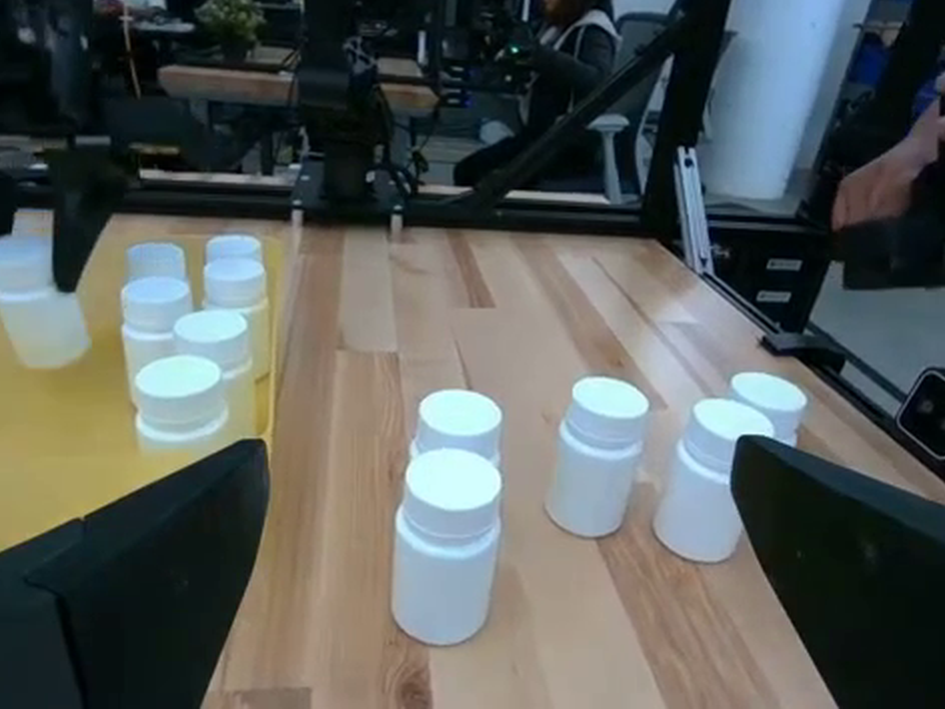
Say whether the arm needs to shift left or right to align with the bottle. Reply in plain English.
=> From the hand's current position, the bottle is to the left.
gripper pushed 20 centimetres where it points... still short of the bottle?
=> yes
